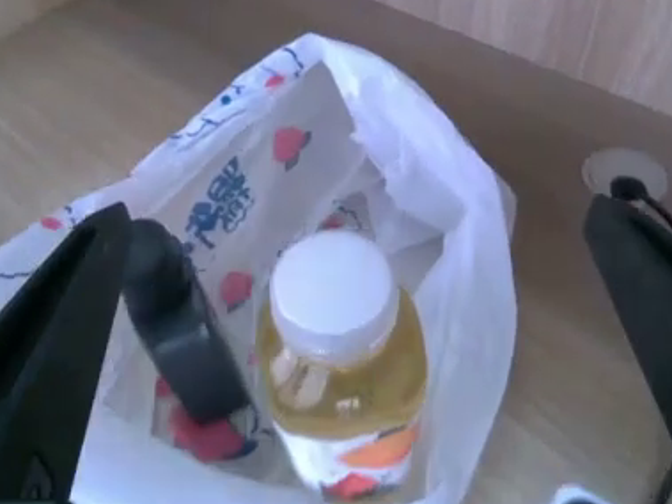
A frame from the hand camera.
Prompt: What distance is the bottle seen at (337, 357) from the camera at? Answer in mm. Return JSON.
Response: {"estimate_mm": 175}

Prompt: What distance is the bag seen at (454, 197) from the camera at? Answer in mm. Return JSON.
Response: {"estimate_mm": 374}

Prompt: What distance is pixel (474, 421) from the camera at? Answer in mm. Return JSON.
Response: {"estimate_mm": 266}

Prompt: What distance is pixel (664, 7) from the camera at? Answer in mm. Return JSON.
Response: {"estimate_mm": 417}

Prompt: What distance is pixel (438, 267) from the camera at? Answer in mm. Return JSON.
Response: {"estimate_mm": 369}

Prompt: What distance is pixel (476, 410) from the camera at? Answer in mm. Return JSON.
Response: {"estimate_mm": 266}

Prompt: how far past pixel (135, 467) is pixel (169, 98), depth-wise
Answer in mm. Return JSON.
Response: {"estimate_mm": 287}

Prompt: What's the range from the camera to pixel (380, 341)? Answer in mm. Return JSON.
Response: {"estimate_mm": 180}

